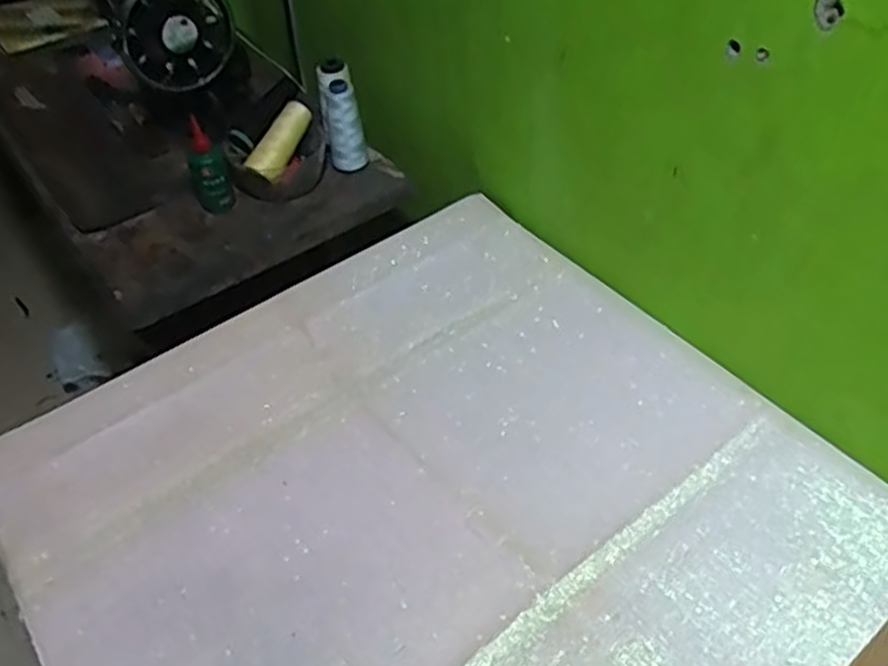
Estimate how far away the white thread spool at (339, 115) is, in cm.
96.2
